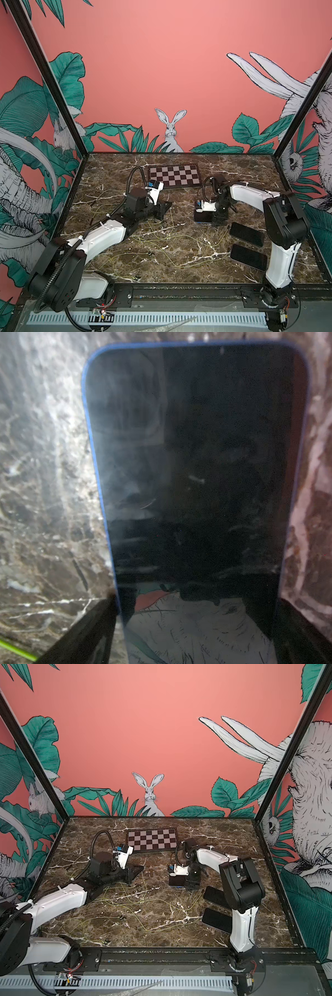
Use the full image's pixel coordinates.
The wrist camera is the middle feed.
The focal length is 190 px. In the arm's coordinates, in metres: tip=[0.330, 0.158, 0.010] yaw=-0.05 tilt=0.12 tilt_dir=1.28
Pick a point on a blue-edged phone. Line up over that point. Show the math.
Blue-edged phone: pixel (194, 461)
Where the gripper would land: (191, 608)
Offset right in the image ≈ 0.000 m
Offset up in the image ≈ 0.070 m
Image right, in the arm's axes = (cos(yaw), sin(yaw)) = (cos(-0.05), sin(-0.05)) = (0.999, -0.050)
Image up, in the arm's axes = (-sin(yaw), cos(yaw)) = (0.050, 0.999)
Move = offset right × image right + offset up × image up = 0.000 × (0.999, -0.050) + 0.070 × (0.050, 0.999) = (0.004, 0.070) m
Goal = tip + move = (0.330, 0.158) + (0.004, 0.070) = (0.334, 0.228) m
Distance to move = √(0.004² + 0.070²) = 0.070 m
Lined up before the move (within 0.02 m)? 0.070 ≥ 0.02, so no
